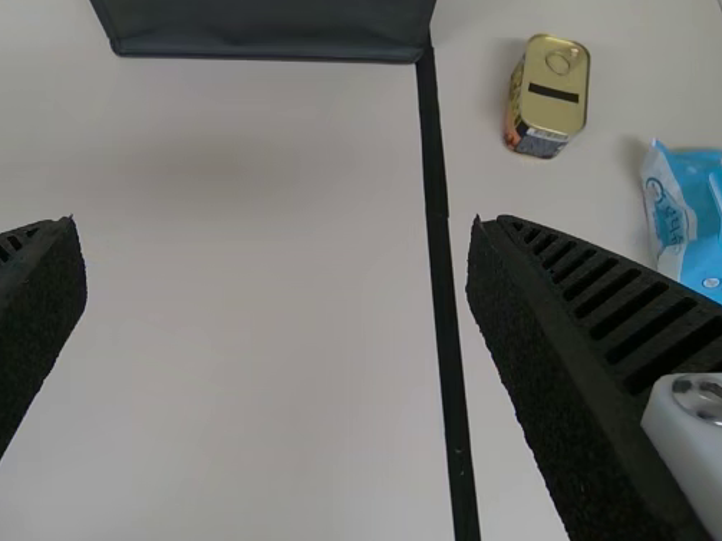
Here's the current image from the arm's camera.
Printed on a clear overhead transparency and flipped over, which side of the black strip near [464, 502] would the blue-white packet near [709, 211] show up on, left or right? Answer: left
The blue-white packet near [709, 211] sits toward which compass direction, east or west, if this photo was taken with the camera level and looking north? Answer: east
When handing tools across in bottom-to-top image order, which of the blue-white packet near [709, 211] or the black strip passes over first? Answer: the black strip
